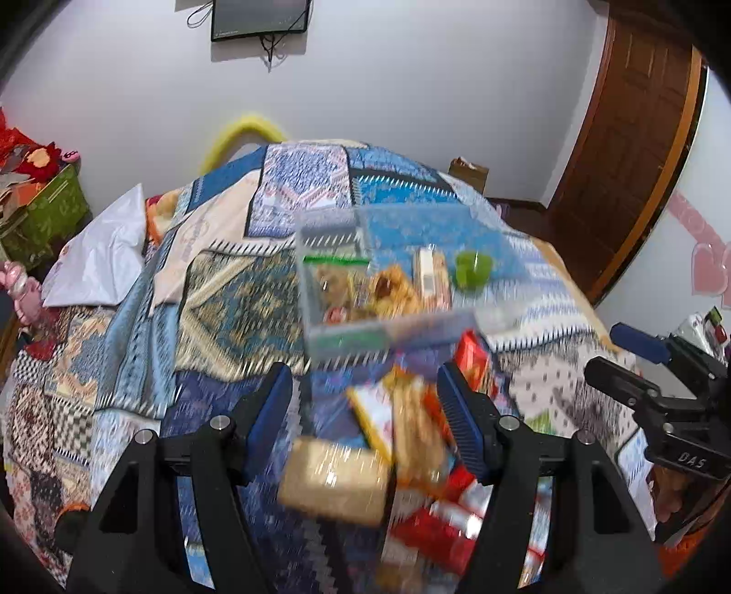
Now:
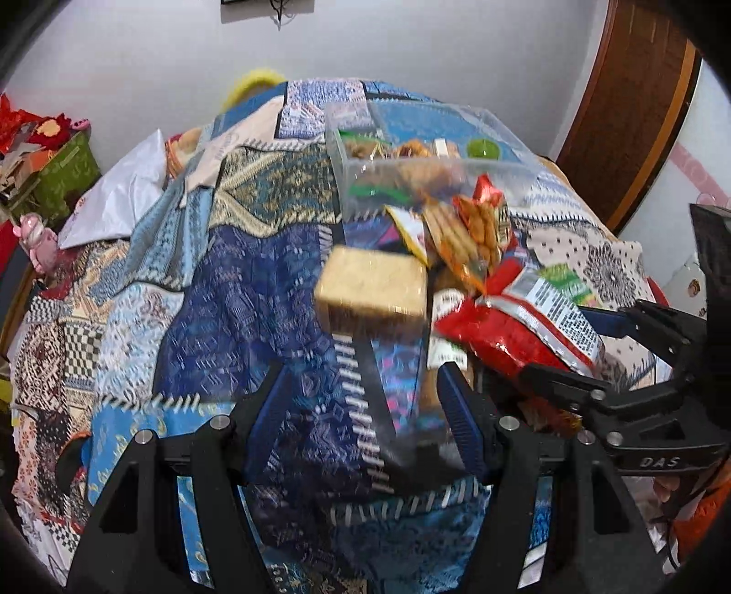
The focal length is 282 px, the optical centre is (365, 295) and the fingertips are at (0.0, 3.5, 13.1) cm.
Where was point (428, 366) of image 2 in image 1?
[382, 557]
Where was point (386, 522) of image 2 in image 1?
out of view
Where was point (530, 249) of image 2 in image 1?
[511, 397]
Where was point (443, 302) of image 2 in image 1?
[403, 502]
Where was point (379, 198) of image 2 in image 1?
[349, 347]
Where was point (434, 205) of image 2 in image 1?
[406, 384]
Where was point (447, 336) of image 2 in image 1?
[400, 541]
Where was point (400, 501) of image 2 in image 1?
out of view
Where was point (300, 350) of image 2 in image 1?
[272, 516]
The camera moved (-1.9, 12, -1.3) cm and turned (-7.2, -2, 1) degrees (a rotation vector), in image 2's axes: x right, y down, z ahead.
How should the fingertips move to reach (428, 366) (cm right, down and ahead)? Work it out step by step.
Same point in image 1: (382, 557)
Lens distortion: too large to triangulate
Estimated depth ≈ 16.1 cm
Right of the camera ≈ 3.7 cm
Down from the camera ≈ 4.3 cm
Offset = (right, down, depth) - fingertips = (3.7, 4.3, 16.1) - (0.0, 3.5, 13.1) = (3.7, 0.8, 3.0) cm
Is that point where the fingertips would close? no
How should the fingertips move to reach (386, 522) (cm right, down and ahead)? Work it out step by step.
Same point in image 1: out of view, so can't triangulate
Estimated depth ≈ 12.5 cm
Right of the camera ≈ 1.2 cm
Down from the camera ≈ 13.3 cm
Offset = (right, down, depth) - fingertips = (1.2, 13.3, 12.5) - (0.0, 3.5, 13.1) = (1.2, 9.8, -0.6) cm
Is that point where the fingertips would close? no
